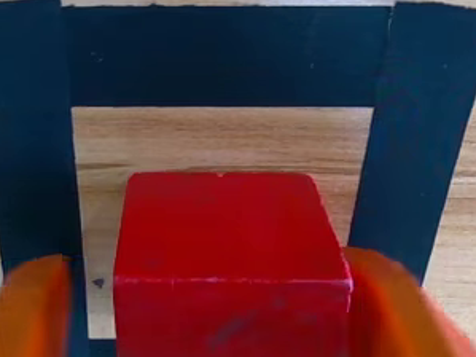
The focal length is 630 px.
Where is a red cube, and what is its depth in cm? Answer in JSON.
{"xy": [228, 302], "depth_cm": 10.5}
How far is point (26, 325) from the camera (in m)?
0.115
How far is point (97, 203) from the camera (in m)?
0.142
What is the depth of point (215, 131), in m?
0.132
